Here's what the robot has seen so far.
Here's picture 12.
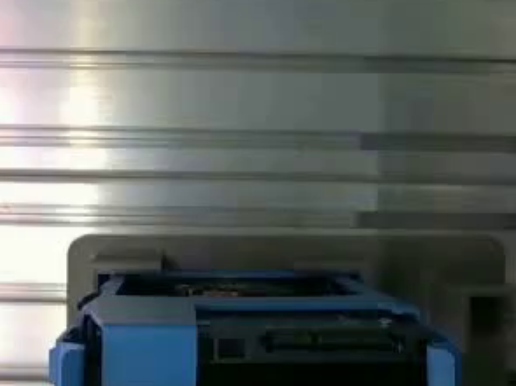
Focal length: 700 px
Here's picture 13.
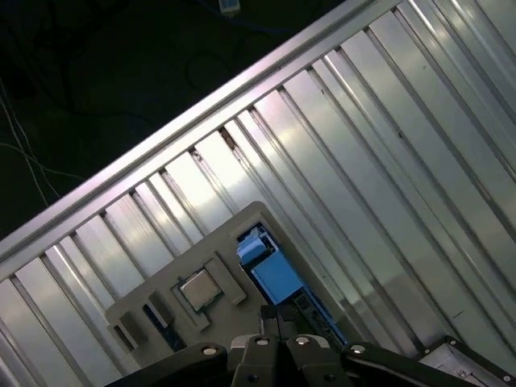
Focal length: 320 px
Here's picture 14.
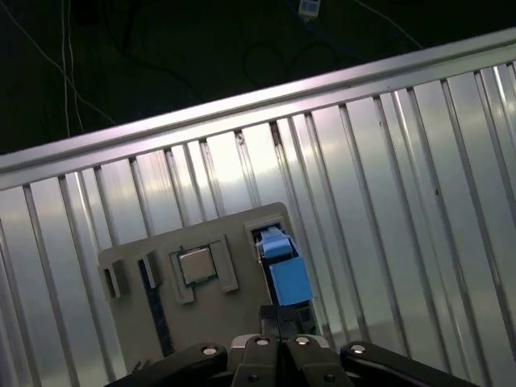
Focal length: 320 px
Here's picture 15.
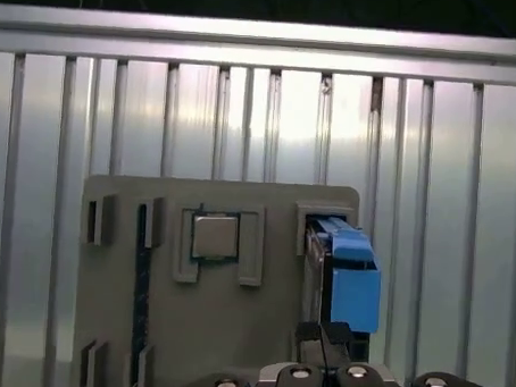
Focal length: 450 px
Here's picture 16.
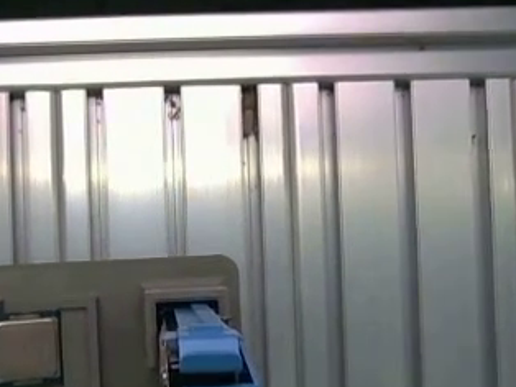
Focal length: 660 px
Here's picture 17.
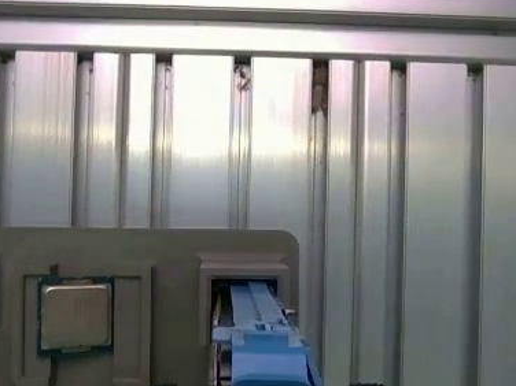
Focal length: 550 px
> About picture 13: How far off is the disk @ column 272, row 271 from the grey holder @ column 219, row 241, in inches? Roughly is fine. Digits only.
6
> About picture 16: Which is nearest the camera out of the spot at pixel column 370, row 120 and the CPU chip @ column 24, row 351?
CPU chip @ column 24, row 351
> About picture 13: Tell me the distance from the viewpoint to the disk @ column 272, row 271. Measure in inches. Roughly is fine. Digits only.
8
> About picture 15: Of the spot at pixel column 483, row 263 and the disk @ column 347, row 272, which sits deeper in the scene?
spot at pixel column 483, row 263
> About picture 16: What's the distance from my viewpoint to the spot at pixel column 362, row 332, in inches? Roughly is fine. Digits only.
14
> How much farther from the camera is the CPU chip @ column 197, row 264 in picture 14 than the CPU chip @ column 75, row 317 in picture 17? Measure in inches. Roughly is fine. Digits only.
3
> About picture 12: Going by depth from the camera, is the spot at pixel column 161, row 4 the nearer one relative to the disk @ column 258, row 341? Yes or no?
No.
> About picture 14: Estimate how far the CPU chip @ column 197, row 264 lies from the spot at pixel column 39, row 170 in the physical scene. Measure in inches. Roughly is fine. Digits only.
8
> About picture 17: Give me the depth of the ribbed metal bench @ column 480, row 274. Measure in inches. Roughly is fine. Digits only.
11
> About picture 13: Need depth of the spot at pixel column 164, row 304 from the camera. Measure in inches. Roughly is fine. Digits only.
13
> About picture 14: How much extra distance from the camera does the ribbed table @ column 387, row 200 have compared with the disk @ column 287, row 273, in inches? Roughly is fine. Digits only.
6
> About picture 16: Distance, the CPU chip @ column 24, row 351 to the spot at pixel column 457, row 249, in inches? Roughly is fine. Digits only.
9
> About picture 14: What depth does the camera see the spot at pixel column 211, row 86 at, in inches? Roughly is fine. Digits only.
47
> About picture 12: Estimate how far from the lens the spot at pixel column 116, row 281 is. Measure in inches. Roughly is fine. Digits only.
11
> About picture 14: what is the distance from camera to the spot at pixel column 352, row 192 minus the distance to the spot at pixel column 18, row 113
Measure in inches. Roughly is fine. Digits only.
-33
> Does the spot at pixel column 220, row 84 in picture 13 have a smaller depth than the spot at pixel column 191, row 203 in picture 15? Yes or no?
No.
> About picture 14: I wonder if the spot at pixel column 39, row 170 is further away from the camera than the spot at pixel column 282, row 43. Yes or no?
No.
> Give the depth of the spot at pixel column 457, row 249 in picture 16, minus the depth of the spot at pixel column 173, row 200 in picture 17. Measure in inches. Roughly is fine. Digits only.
3
